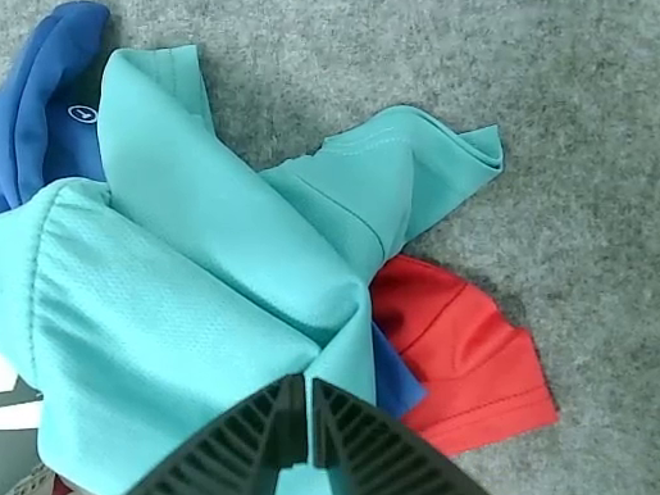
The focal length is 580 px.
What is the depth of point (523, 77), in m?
0.250
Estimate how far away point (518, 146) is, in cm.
25.2
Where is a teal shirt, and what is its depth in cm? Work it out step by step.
Location: (153, 294)
Edges: (60, 181), (371, 352)
Size in pixels = √((371 - 60)² + (352 - 181)²) = 355 px
Physical size ≈ 10.1 cm
Depth = focal length · physical size / size in pixels = 580 · 10.1 / 355 = 16.5 cm
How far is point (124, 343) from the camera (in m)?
0.160
